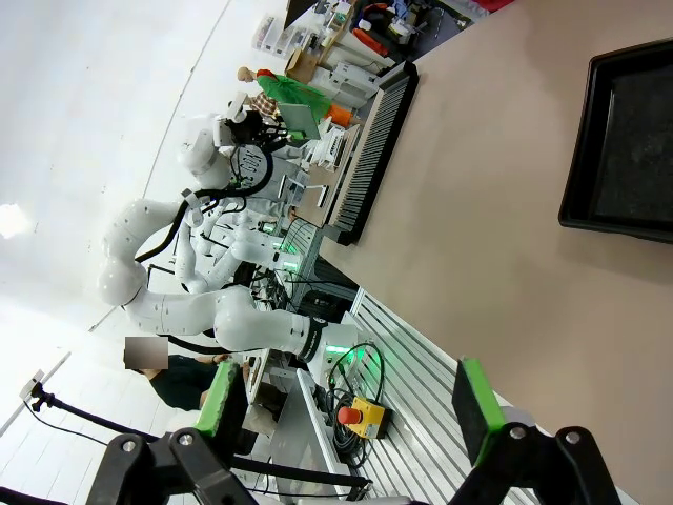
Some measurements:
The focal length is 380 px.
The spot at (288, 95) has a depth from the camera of 3.70 m.
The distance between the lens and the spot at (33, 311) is 3.60 m.
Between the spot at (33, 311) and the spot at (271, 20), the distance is 5.00 m.
